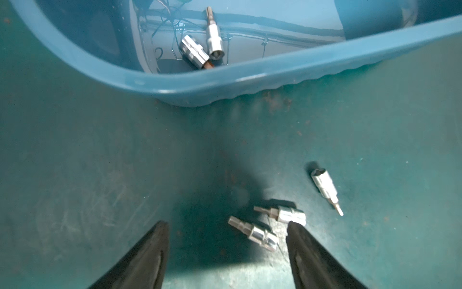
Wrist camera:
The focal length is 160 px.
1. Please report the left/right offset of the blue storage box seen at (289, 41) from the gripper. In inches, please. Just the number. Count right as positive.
1.8
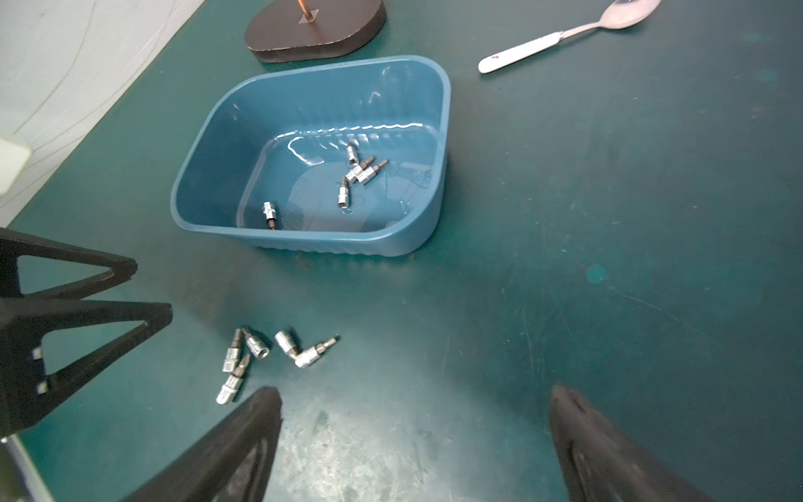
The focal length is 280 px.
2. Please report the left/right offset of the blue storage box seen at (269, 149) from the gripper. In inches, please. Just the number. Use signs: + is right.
-6.8
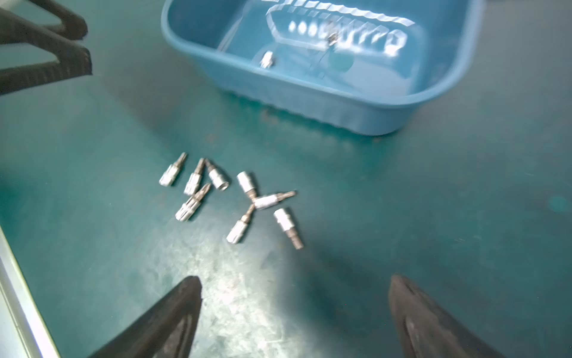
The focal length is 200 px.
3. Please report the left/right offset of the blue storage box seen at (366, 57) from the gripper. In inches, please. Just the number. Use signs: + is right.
3.1
